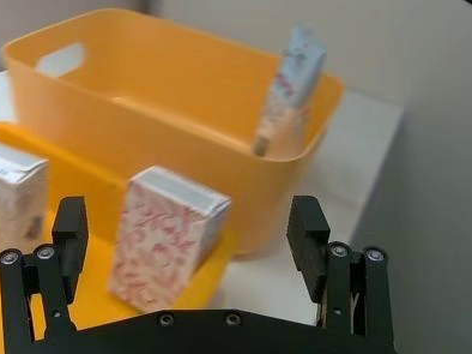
Find the true width of the box at (164, 250). Answer in a sentence. Answer: Side to side, the width of the box at (164, 250) is about 6.1 centimeters.
Find the depth of the box at (164, 250). Answer in a sentence. Answer: From the lens, the box at (164, 250) is about 31.0 centimeters away.
